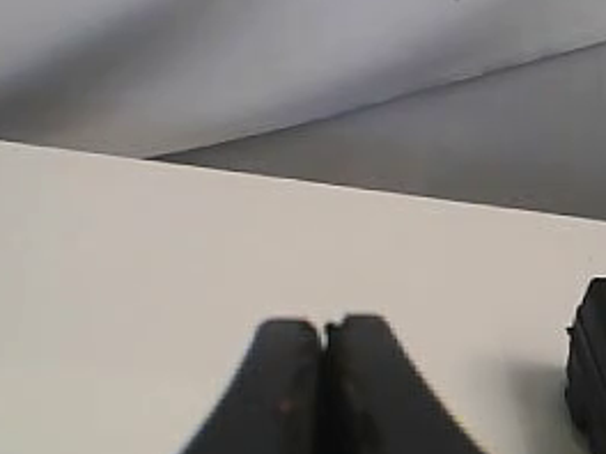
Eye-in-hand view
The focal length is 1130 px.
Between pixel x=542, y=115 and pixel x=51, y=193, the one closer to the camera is pixel x=51, y=193.
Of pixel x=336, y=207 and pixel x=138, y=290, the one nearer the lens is pixel x=138, y=290.
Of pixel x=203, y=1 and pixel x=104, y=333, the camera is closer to pixel x=104, y=333.
